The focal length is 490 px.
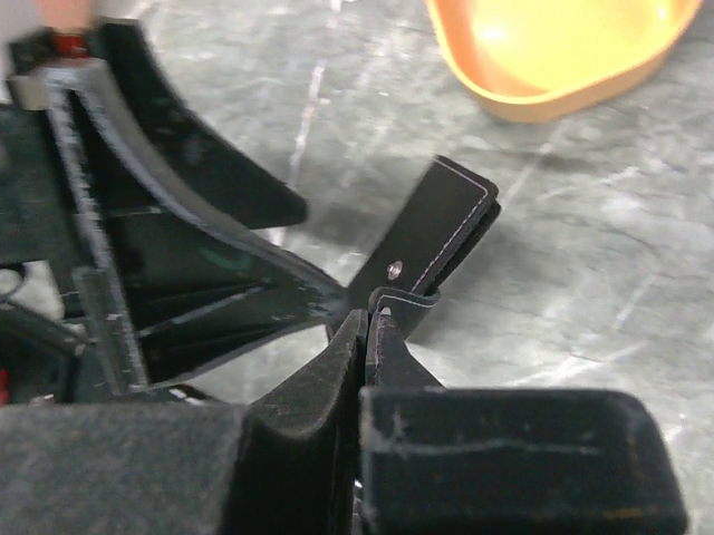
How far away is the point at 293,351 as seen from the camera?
0.291 meters

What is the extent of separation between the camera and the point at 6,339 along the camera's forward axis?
383 millimetres

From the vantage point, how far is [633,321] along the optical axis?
8.45 inches

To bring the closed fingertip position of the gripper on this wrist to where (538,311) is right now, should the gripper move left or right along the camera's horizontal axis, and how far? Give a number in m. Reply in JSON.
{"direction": "right", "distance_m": 0.084}

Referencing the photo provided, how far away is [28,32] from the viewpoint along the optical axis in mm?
160

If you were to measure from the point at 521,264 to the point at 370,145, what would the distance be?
10.4cm

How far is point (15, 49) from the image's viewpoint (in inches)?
5.95

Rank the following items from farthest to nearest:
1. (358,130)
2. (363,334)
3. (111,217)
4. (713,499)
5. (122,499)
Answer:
(358,130)
(713,499)
(111,217)
(363,334)
(122,499)

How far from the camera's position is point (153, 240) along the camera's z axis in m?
0.154

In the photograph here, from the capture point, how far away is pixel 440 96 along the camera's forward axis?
251 millimetres

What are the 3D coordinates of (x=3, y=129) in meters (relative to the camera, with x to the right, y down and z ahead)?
(-0.099, -0.039, 0.143)

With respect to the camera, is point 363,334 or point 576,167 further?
point 576,167

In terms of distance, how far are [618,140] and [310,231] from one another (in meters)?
0.168

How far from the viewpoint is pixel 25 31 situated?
0.523 feet

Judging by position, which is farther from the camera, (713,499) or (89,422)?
(713,499)

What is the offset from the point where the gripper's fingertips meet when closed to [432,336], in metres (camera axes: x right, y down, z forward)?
(0.035, 0.018, 0.106)

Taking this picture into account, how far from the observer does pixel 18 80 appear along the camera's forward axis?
0.138 meters

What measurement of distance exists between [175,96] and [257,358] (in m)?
0.156

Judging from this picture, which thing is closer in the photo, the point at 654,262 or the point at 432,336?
the point at 654,262

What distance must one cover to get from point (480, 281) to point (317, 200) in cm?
10.5

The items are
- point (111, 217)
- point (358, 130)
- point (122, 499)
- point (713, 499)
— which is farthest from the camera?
point (358, 130)

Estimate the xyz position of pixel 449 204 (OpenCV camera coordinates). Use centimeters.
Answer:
(3.6, -2.4, 18.5)

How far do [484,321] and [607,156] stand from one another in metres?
0.099

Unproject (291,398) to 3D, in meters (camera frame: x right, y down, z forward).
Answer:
(-0.011, 0.022, 0.083)

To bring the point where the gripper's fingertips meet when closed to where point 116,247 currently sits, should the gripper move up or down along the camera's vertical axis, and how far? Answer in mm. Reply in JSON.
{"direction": "up", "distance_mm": 24}

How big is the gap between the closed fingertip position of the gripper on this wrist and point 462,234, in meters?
0.055

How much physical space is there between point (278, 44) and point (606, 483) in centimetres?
30.8
